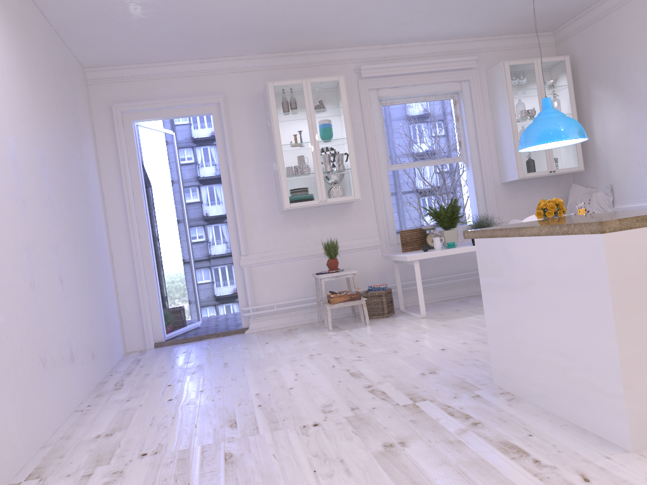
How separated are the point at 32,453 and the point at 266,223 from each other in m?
3.54

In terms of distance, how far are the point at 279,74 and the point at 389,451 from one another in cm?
469

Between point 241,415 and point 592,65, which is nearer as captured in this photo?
point 241,415

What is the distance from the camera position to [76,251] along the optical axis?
4368mm

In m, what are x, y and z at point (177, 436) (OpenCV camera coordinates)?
(-0.76, 1.01, 2.90)

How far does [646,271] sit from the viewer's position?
80.5 inches

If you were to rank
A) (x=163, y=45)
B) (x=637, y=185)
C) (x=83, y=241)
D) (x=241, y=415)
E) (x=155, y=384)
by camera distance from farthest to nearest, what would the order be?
(x=637, y=185) → (x=163, y=45) → (x=83, y=241) → (x=155, y=384) → (x=241, y=415)

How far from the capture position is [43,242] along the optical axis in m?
3.58

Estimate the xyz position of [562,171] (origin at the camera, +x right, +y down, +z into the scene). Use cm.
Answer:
(267, -79, 627)

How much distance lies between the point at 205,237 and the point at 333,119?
4.15 meters

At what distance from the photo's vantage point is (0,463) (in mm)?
2514

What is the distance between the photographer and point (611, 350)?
2.05 meters

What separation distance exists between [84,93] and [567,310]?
197 inches

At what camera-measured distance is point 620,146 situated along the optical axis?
5901mm

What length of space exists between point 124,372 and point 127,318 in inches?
43.7

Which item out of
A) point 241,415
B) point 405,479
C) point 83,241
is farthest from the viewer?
point 83,241

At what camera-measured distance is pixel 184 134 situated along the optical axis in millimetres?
9167

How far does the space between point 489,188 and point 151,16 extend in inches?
159

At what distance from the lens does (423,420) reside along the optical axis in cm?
264

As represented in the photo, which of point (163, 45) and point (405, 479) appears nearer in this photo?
point (405, 479)

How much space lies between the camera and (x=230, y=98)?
6.00 metres

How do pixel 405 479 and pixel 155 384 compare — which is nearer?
pixel 405 479

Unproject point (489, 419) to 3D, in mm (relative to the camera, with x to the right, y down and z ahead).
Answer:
(755, 801, 2540)
